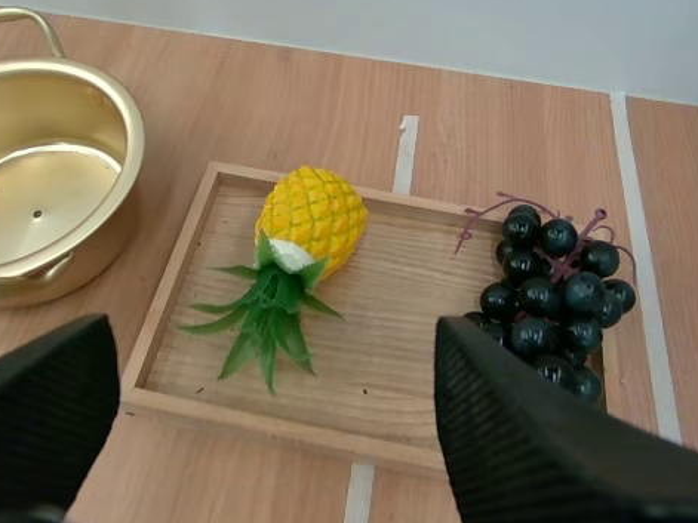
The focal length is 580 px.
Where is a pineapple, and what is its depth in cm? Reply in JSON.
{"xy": [311, 221], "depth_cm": 31.2}
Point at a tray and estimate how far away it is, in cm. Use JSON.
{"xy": [368, 411], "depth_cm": 31.0}
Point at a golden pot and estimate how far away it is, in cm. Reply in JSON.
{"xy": [2, 166], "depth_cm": 39.7}
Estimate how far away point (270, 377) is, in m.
0.29
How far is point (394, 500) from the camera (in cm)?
29.3
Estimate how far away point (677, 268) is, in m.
0.38
